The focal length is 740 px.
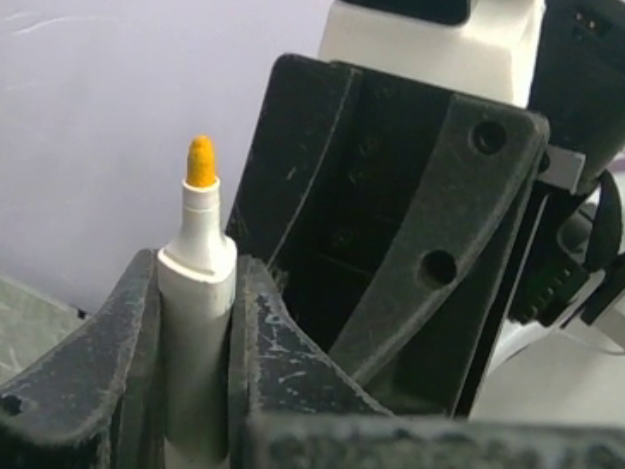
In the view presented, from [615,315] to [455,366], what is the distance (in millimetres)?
751

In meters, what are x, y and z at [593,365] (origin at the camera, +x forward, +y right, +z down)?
(1.169, 0.417, 0.193)

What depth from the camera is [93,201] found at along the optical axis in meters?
0.69

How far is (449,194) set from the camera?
6.64 inches

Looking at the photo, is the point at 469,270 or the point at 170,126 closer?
the point at 469,270

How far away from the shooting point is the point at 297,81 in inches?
7.30

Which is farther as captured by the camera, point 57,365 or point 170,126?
point 170,126

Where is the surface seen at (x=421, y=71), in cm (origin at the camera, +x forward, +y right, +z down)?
(19.2, 2.8, -4.2)

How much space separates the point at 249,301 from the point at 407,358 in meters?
0.07

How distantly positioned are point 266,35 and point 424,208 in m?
0.51

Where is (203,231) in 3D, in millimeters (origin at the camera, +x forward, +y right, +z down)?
(109, -16, -1)

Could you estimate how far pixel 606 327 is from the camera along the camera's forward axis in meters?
0.87

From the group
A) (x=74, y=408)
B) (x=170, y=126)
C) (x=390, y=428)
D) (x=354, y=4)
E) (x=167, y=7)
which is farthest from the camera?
(x=170, y=126)

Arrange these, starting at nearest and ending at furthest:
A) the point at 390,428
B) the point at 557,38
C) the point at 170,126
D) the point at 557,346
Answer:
the point at 390,428 < the point at 557,38 < the point at 170,126 < the point at 557,346

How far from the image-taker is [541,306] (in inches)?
12.46

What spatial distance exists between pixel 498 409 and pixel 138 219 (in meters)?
0.69

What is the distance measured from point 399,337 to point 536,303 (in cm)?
17.5

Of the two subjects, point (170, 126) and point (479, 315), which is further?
point (170, 126)

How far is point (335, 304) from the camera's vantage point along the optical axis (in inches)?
7.50

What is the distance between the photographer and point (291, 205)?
0.574 ft

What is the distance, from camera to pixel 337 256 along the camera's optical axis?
0.19 meters

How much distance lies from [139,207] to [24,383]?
63.3cm

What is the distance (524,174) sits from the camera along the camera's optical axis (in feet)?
0.56
